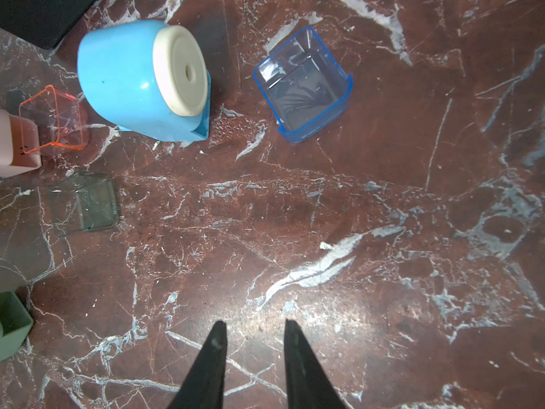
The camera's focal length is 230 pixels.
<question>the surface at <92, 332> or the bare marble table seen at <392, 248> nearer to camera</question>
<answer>the bare marble table seen at <392, 248></answer>
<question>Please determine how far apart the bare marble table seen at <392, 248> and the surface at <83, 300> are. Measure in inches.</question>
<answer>12.3 inches</answer>
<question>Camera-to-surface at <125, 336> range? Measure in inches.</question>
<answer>9.0 inches</answer>
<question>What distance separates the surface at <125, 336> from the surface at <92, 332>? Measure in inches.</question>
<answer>1.8 inches</answer>
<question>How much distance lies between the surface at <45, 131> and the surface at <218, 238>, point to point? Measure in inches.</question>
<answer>9.8 inches</answer>
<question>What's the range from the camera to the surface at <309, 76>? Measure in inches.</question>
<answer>7.3 inches</answer>
